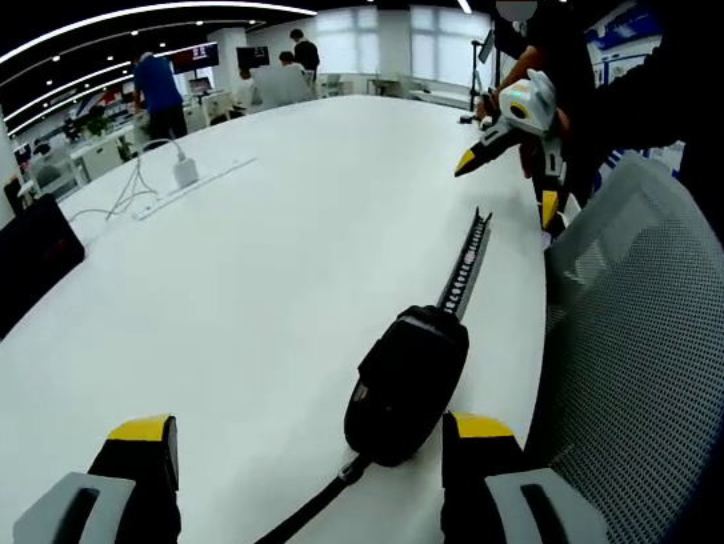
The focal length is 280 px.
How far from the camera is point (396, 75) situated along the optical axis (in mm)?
4149

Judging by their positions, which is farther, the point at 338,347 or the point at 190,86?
the point at 190,86

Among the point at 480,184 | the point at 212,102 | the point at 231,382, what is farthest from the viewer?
the point at 212,102

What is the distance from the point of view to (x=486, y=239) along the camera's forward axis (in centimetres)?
33.6

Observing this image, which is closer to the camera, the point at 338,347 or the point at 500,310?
the point at 338,347

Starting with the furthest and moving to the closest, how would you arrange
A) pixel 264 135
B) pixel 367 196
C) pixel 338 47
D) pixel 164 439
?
pixel 338 47
pixel 264 135
pixel 367 196
pixel 164 439

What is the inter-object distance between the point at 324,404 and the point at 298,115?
1.129 metres

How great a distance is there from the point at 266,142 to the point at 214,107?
3674 mm

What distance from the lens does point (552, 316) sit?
9.57 inches

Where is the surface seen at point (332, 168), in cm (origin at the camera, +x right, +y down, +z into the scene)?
(-5.1, -19.2, 50.2)

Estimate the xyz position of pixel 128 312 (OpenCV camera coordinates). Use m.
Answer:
(-0.247, 0.043, 0.226)

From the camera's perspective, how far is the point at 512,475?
0.194 ft

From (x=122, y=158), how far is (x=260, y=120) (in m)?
2.673

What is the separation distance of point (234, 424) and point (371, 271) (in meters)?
0.189

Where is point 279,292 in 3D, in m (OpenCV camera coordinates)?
(-0.078, 0.019, 0.258)

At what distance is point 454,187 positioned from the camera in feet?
1.485

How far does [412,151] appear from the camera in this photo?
605 millimetres

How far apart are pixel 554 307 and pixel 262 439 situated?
0.977 ft

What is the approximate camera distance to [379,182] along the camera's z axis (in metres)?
0.453

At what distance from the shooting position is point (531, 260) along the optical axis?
307 millimetres

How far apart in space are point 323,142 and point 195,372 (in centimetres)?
62.2

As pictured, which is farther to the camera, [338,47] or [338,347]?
[338,47]

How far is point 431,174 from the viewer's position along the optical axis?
0.494 meters
